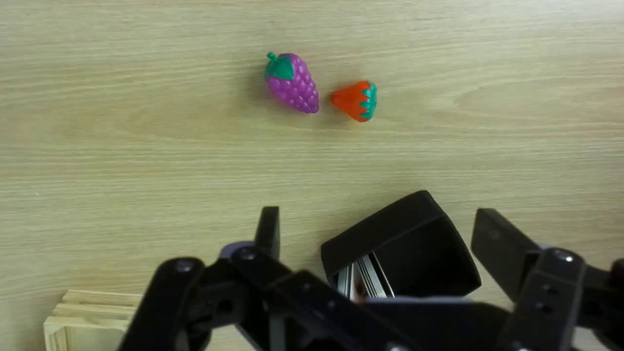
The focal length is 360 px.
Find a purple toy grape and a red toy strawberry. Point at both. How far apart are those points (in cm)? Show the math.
Purple toy grape: at (294, 85), depth ~ 36.8 cm
Red toy strawberry: at (356, 101), depth ~ 38.6 cm
Offset across the image ~ 6.7 cm
Depth offset = 38.6 - 36.8 = 1.8 cm
Straight-line distance = sqrt(offset across the image**2 + depth offset**2) = sqrt(6.7**2 + 1.8**2) = 6.9 cm
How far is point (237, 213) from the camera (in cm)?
46.5
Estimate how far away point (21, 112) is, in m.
0.392
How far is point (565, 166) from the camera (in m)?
0.487
